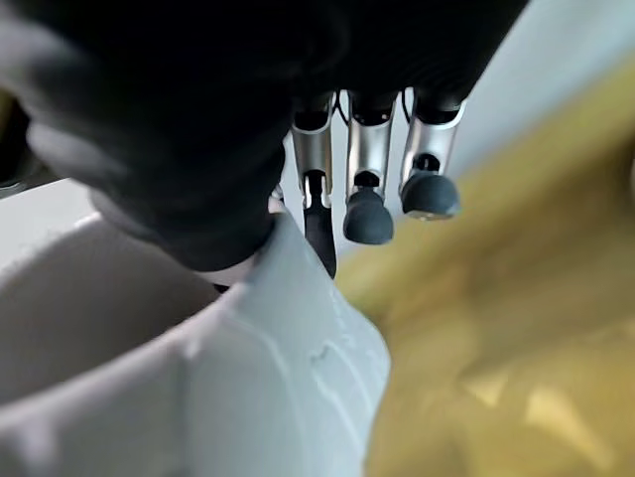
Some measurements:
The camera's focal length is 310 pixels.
Question: Tell me the distance between the camera and point (451, 227). [centimetres] Digits only.
Answer: 27

Question: Judging from the image, how far is point (451, 227) from point (87, 230)? [centimetres] Digits only.
Answer: 26

Question: Distance from camera to point (104, 331): does it exceed 9 centimeters? Yes or no?
Answer: Yes

Question: Any idea how far point (39, 355) is from point (253, 294)? [centimetres] Digits only.
Answer: 11

Question: Tell me the distance from the viewpoint to point (44, 289). [centimetres] Digits only.
Answer: 13

Question: Would point (87, 230) be more than 8.9 centimeters from the camera in this shot? Yes or no?
Answer: Yes

Question: What's the depth of point (27, 41) in this frame? [centimetres] Digits only.
Answer: 4

Question: camera to point (39, 355) longer than camera to point (253, 294)? Yes or no?
Answer: Yes

